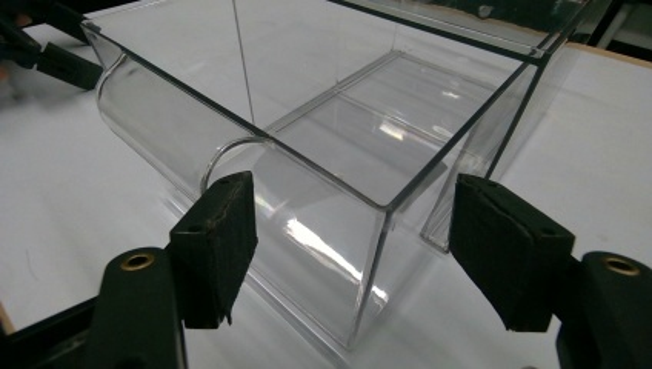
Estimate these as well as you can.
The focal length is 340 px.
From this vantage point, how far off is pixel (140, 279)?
6.1 centimetres or so.
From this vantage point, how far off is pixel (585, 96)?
29.8 centimetres or so.
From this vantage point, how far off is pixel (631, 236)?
19.4 centimetres or so.
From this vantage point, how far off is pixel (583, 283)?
6.4 centimetres or so.
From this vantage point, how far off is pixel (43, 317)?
15.5 centimetres or so.
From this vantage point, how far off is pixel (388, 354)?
14.7 centimetres or so.
